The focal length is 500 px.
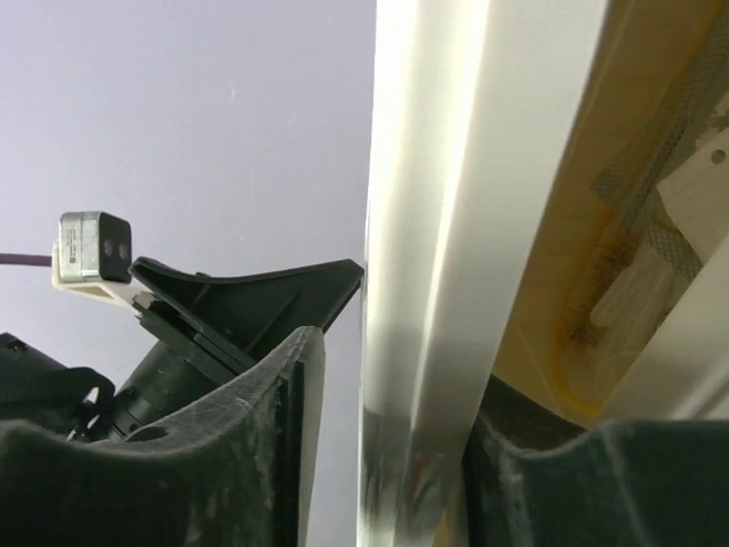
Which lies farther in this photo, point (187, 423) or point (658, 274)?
point (658, 274)

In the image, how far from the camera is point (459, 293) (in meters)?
0.074

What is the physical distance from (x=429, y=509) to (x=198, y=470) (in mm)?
65

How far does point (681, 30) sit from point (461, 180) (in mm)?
242

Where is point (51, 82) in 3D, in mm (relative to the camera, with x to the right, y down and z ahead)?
(-318, -194, 518)

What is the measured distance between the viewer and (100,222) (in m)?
0.296

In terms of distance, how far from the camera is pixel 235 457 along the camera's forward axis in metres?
0.077

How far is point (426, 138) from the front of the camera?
64 millimetres

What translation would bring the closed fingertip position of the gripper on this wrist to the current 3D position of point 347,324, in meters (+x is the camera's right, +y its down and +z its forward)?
(-0.023, 0.042, 0.455)

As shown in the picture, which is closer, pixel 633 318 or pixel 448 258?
pixel 448 258

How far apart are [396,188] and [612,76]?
9.47 inches

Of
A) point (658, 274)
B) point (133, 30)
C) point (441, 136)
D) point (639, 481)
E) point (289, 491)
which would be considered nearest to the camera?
point (639, 481)

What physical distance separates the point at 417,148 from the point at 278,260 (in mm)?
529

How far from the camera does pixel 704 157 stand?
206mm

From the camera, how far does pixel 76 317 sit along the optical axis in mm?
558

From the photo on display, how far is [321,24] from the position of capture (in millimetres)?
549

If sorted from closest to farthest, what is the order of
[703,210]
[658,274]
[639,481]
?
[639,481] < [703,210] < [658,274]

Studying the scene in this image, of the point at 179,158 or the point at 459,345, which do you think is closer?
the point at 459,345

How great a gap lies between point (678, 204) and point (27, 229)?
591 mm

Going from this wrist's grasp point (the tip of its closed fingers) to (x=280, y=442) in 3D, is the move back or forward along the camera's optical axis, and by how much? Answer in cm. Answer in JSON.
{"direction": "back", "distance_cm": 4.5}

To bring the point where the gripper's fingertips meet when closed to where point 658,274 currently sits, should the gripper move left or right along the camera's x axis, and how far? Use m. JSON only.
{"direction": "right", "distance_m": 0.155}

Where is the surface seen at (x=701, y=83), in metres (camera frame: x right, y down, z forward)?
(0.161, -0.091, 0.225)

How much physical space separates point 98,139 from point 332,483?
48.8 cm

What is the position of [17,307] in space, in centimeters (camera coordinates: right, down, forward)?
(-37.1, 3.6, 54.7)

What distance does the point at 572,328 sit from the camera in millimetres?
327

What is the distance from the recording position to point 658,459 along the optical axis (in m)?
0.032

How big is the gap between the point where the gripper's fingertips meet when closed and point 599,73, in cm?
20.4
